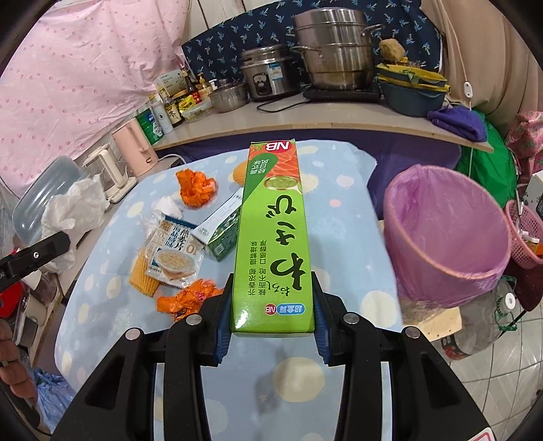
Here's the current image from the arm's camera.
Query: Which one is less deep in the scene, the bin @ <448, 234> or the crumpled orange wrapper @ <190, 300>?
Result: The crumpled orange wrapper is in front.
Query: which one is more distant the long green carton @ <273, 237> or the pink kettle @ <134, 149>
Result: The pink kettle is further.
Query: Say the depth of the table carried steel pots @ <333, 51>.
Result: Roughly 47.6 centimeters.
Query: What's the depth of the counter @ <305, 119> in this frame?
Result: Roughly 54.8 centimeters.
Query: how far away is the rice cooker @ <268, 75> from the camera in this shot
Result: It's about 70.2 centimeters away.
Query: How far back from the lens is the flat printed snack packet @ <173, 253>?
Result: 29.5 centimeters, roughly.
